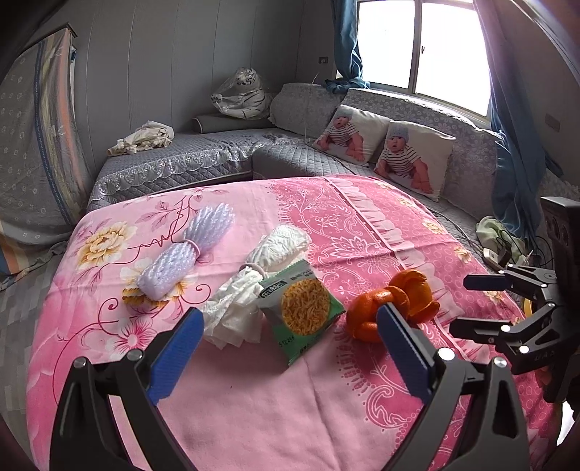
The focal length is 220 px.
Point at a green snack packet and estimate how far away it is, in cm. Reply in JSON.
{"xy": [299, 308], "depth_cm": 17.5}
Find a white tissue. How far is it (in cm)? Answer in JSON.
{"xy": [232, 317], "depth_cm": 17.4}
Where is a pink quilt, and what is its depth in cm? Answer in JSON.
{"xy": [341, 409], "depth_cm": 14.1}
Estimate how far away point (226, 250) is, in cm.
27.4
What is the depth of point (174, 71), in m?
1.30
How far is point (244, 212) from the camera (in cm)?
34.2
